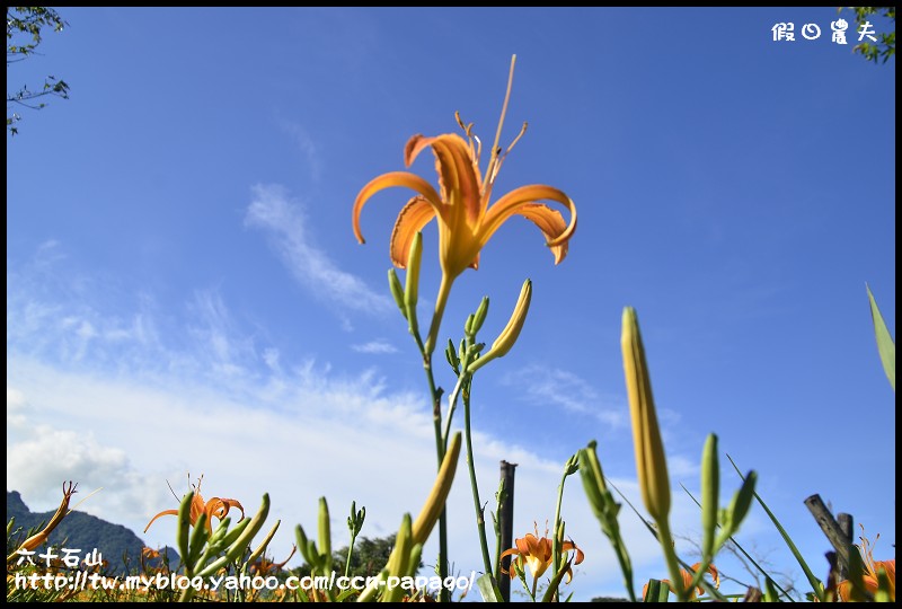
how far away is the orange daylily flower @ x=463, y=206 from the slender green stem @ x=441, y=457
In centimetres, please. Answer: Somewhere around 14.3 cm.
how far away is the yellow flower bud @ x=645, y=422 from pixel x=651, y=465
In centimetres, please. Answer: Somewhere around 1.7 cm.
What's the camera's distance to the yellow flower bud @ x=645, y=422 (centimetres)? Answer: That's 32.7 cm.
